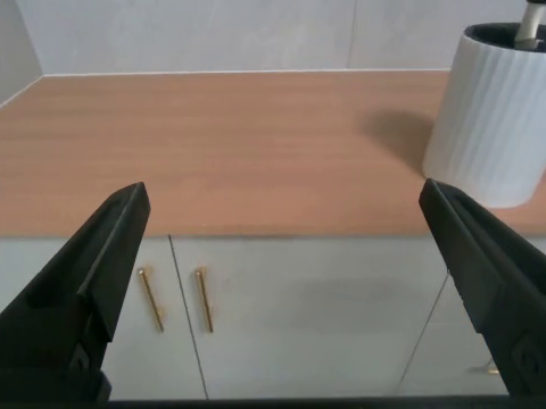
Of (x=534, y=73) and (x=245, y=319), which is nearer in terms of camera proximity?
(x=534, y=73)

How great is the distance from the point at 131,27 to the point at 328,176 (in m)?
0.664

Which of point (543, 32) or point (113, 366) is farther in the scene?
point (113, 366)

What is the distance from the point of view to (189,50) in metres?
0.928

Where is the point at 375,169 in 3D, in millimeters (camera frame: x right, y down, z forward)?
(157, -53, 577)

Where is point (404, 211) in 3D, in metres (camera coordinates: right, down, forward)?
(0.171, 0.010, 0.493)

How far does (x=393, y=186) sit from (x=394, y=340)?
1.002 feet

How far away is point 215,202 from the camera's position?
50.5 centimetres

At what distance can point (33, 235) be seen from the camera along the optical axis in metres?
0.471

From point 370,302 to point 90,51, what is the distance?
0.883 m

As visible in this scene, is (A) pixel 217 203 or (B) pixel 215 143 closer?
(A) pixel 217 203

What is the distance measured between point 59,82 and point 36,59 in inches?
2.73

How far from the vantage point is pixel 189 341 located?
0.675 metres

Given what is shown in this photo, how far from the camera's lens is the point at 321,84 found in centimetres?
89.2

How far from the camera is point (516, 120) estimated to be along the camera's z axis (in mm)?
438

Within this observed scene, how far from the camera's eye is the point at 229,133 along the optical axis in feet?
2.226

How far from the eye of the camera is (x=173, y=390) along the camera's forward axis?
31.92 inches

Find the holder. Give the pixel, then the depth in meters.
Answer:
(507, 114), 0.438 meters
